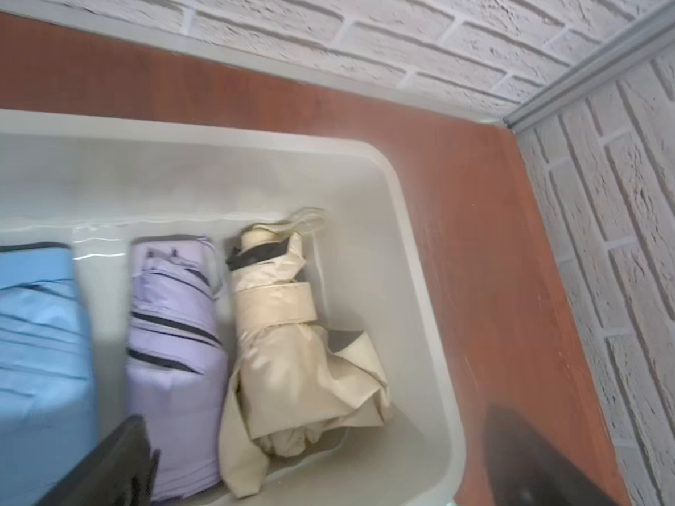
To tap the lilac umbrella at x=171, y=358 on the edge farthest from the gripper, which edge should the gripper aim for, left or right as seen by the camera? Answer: left
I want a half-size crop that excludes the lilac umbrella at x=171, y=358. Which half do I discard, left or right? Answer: left
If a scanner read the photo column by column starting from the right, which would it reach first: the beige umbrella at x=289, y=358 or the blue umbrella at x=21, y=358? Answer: the beige umbrella
